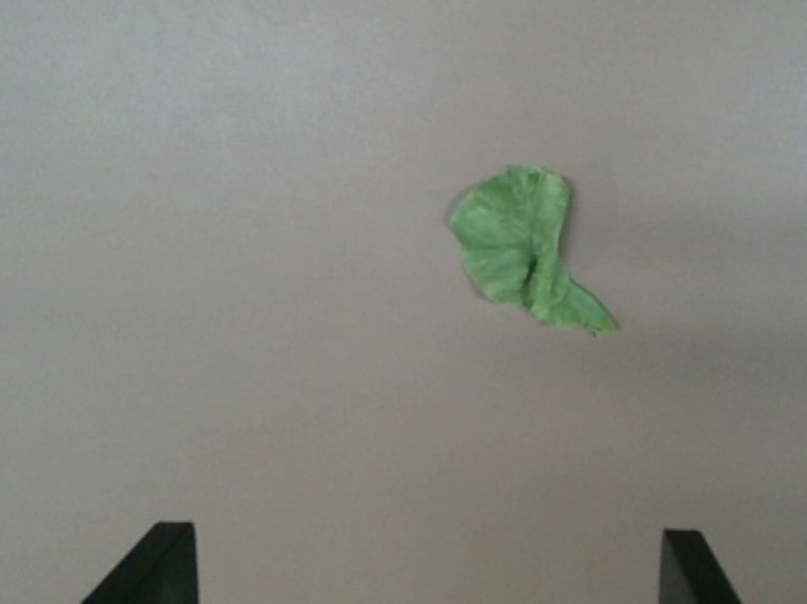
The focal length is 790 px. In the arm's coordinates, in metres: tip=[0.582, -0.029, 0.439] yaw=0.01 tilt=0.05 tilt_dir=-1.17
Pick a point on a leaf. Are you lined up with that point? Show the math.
Leaf: at (507, 222)
Spot straight below the gripper: (456, 275)
Gap right in the image ≈ 0.038 m
Gap up in the image ≈ 0.041 m
Image right, in the arm's axes = (cos(yaw), sin(yaw)) = (cos(0.01), sin(0.01)) = (1.000, 0.010)
Image up, in the arm's axes = (-sin(yaw), cos(yaw)) = (-0.010, 1.000)
Move = gap right · image right + gap up · image up = 0.038 · (1.000, 0.010) + 0.041 · (-0.010, 1.000) = (0.038, 0.041) m
New position = tip + move = (0.582, -0.029) + (0.038, 0.041) = (0.620, 0.012) m
Distance to move = √(0.038² + 0.041²) = 0.056 m
Lined up (within 0.02 m)? 0.056 ≥ 0.02, so no
